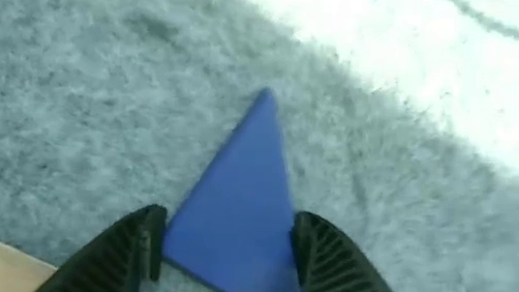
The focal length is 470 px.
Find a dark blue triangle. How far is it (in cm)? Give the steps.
Pixel: (227, 235)
Edges: (172, 218), (292, 208)
Apparent span = sqrt((292 - 172)^2 + (218 - 208)^2) = 120 px
Actual span: about 2.9 cm
Depth = focal length * actual span / apparent span = 470 * 2.9 / 120 = 11.4 cm
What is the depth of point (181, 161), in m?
0.113
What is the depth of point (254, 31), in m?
0.108
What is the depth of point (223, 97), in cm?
11.1
